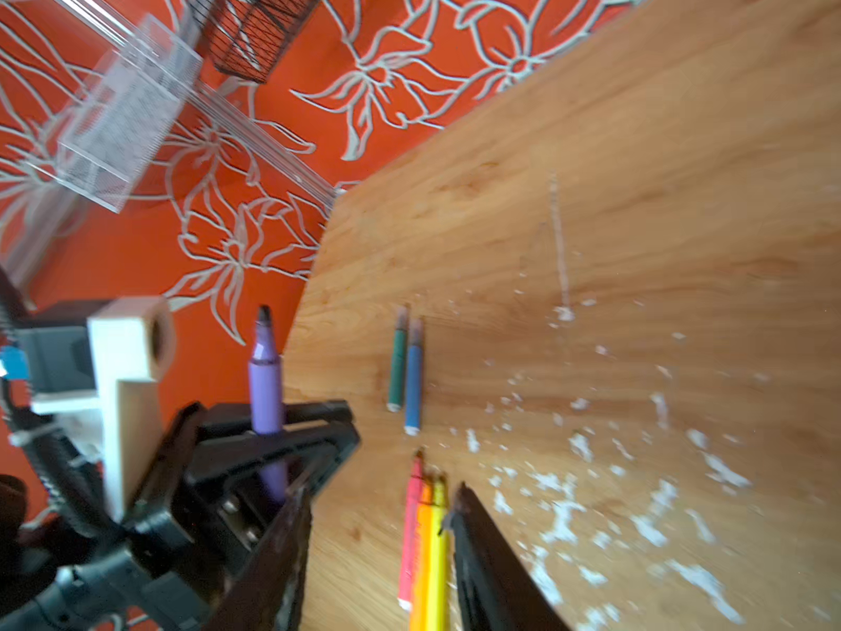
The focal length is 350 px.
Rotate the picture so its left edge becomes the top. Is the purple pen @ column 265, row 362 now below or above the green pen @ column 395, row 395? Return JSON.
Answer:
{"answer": "above"}
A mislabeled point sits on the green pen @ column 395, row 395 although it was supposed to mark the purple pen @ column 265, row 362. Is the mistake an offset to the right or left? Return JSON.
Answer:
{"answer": "right"}
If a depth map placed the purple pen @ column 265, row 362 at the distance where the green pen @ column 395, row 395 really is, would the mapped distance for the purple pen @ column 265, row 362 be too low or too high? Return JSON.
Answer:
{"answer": "too high"}
